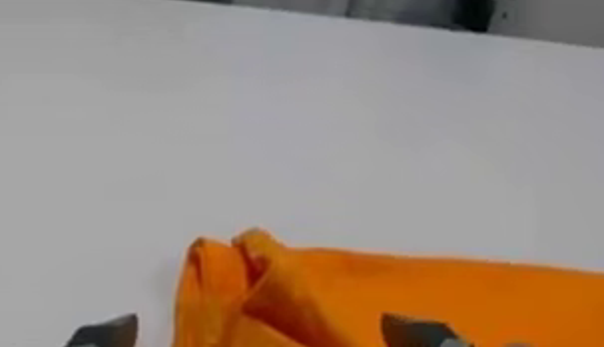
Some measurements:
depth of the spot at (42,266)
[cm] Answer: The spot at (42,266) has a depth from the camera of 26.4 centimeters.
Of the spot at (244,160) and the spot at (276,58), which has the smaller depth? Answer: Between the spot at (244,160) and the spot at (276,58), the one more in the foreground is the spot at (244,160).
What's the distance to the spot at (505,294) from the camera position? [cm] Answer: The depth of the spot at (505,294) is 30.1 centimeters.
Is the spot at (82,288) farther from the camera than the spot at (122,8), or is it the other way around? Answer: As for the spot at (82,288) and the spot at (122,8), the farther away is the spot at (122,8).
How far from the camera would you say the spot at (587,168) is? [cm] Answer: The depth of the spot at (587,168) is 46.1 centimeters.
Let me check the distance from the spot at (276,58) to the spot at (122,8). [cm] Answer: The direct distance between the spot at (276,58) and the spot at (122,8) works out to 14.9 centimeters.
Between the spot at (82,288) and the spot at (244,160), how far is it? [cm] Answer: The vector from the spot at (244,160) to the spot at (82,288) has a length of 13.9 centimeters.
